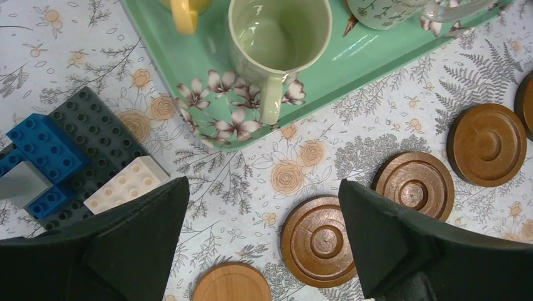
How far is the round orange-brown wooden coaster at x=485, y=145 in front of your fingers, counting only the direction they point in cm? No need to be exact. Say it as you would aloud. fifteen centimetres
depth of the orange coaster at x=234, y=282
(in cm) No need to be exact. Say it as you would aloud. thirty-one centimetres
Determine if the round orange-brown wooden coaster at x=485, y=145 is positioned left of the end effector. no
Which way should the end effector shift to line up with the orange coaster at x=234, y=282, left or right? left
